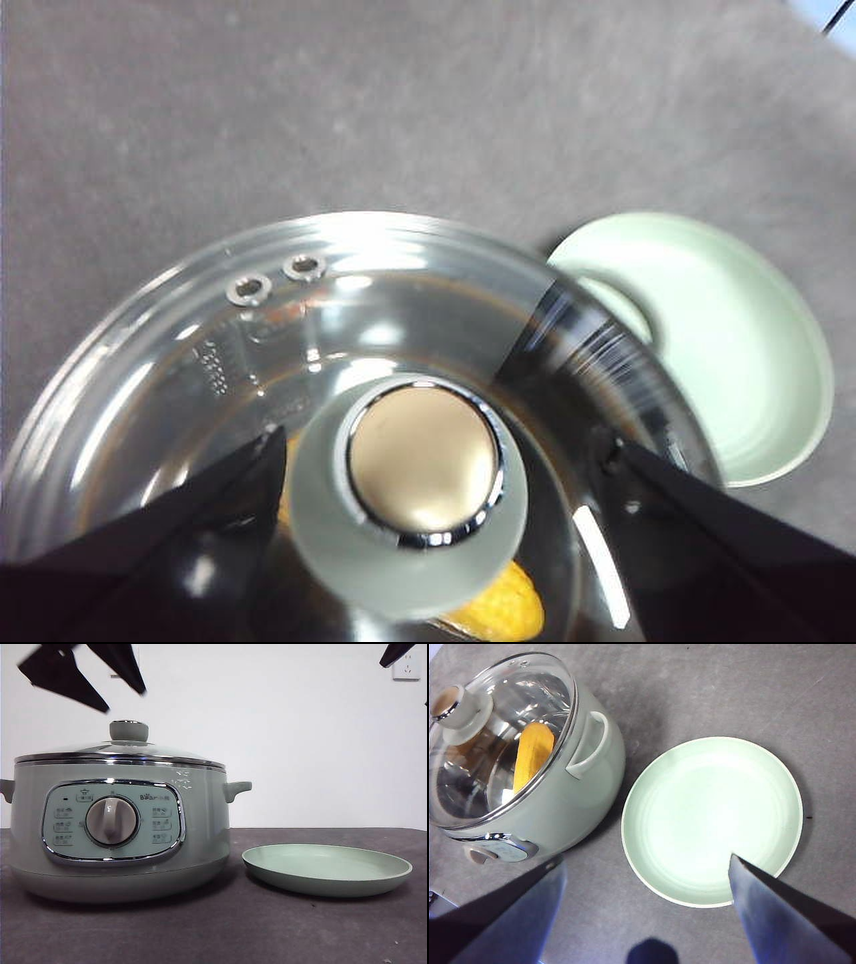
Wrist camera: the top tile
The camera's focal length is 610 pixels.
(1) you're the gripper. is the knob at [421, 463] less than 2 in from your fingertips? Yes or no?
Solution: yes
